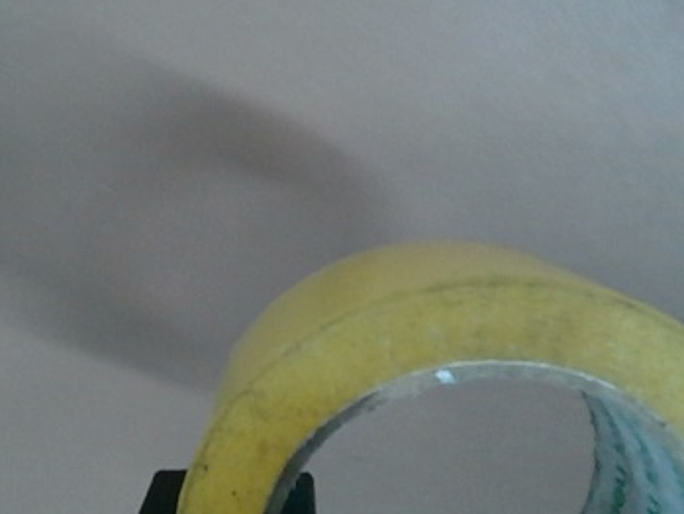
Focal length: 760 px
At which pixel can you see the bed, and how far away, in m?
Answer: I don't see a bed.
